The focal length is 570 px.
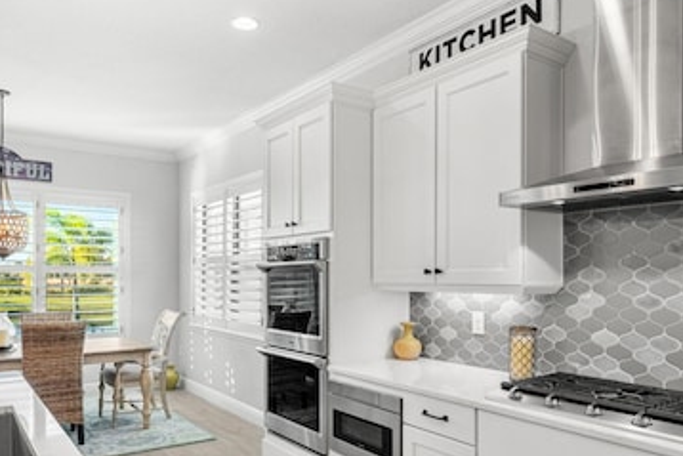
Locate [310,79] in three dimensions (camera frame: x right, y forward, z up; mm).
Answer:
(-249, 4592, 1134)

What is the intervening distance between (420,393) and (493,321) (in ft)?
2.28

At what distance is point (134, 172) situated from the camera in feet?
22.3

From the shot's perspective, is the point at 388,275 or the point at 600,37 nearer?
the point at 600,37

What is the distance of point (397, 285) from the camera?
10.3ft

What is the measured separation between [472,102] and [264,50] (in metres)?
1.77

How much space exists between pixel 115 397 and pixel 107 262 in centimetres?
198

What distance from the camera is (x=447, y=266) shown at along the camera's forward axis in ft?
9.29

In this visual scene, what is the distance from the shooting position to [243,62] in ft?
13.8

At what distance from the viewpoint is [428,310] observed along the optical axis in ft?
11.1

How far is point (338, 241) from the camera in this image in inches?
125

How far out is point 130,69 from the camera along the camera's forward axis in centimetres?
431

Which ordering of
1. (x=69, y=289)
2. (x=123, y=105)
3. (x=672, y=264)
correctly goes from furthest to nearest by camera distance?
(x=69, y=289), (x=123, y=105), (x=672, y=264)

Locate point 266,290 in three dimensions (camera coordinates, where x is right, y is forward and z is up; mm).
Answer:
(-492, 3689, -421)

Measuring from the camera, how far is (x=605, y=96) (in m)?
2.31

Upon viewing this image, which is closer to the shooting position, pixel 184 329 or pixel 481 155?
pixel 481 155

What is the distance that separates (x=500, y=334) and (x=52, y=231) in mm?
5127

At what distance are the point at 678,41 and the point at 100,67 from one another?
3671mm

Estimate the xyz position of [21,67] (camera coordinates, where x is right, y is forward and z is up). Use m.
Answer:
(-2.31, 4.24, 1.14)

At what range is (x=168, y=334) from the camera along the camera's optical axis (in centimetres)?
540

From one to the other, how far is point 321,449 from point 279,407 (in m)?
0.52

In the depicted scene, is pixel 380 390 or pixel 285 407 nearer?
pixel 380 390

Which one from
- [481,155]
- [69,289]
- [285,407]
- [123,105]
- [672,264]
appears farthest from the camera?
[69,289]
